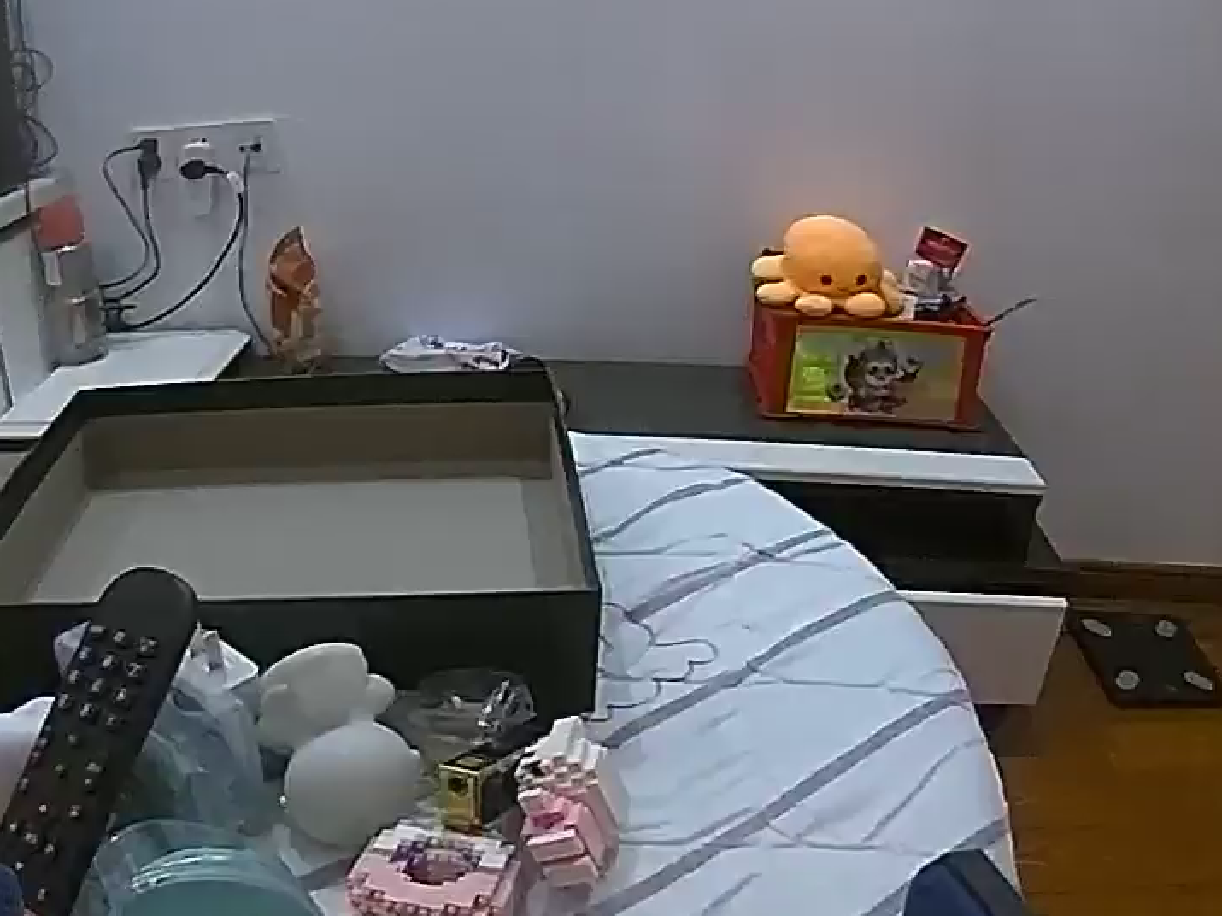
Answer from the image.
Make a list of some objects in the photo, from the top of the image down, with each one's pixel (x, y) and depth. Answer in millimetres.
orange octopus plush: [824, 265]; 1327 mm
white round toy: [349, 781]; 350 mm
pink block toy: [571, 838]; 318 mm

